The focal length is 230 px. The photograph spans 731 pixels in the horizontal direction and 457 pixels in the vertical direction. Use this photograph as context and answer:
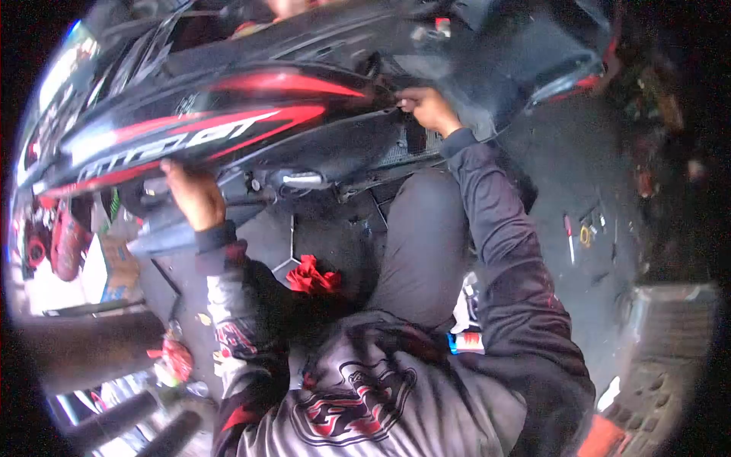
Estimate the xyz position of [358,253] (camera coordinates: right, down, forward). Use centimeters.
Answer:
(-3.6, 5.9, 79.0)

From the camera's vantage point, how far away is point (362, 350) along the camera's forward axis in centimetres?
34.4

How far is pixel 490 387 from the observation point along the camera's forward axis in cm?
16.1

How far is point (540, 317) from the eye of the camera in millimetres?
192

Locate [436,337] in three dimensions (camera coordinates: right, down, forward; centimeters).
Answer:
(13.6, 20.4, 42.5)

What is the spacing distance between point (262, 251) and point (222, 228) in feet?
1.536

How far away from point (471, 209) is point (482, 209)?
22mm

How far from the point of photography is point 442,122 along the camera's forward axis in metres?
0.369

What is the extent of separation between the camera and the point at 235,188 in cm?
49.0

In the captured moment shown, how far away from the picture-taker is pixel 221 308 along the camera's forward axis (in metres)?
0.300

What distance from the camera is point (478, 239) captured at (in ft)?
1.126

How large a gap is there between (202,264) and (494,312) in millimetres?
423

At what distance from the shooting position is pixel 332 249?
781 millimetres

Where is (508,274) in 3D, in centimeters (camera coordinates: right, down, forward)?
(18.4, 5.1, 26.8)

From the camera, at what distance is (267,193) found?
0.561 meters
